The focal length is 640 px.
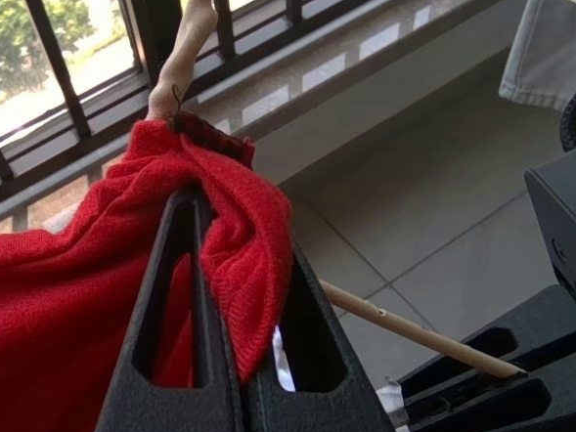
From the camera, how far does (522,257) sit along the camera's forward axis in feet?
3.83

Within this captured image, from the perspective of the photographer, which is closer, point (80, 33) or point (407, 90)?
point (80, 33)

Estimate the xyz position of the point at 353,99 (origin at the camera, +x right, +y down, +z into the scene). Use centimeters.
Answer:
(10.6, -20.0, 114.2)

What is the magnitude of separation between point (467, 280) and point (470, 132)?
13.25 inches

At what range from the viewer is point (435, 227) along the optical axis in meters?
1.21

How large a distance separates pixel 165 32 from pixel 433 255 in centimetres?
60.0

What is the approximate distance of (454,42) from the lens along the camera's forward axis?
1.23m

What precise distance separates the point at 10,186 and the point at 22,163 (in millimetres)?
38

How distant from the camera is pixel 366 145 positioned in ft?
4.20

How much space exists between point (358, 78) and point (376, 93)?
0.09 metres

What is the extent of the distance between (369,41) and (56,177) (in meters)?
0.56

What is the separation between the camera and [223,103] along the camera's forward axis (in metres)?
1.02

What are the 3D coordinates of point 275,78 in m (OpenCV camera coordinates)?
(-0.025, -0.222, 1.051)

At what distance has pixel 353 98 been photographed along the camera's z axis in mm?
1142

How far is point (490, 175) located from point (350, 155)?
0.26 metres

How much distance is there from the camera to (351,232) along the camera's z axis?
1202mm

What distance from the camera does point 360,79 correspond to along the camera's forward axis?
109.5 centimetres

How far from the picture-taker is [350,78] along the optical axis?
42.39 inches

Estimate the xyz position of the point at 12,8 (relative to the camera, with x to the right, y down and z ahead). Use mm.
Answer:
(-338, -258, 737)
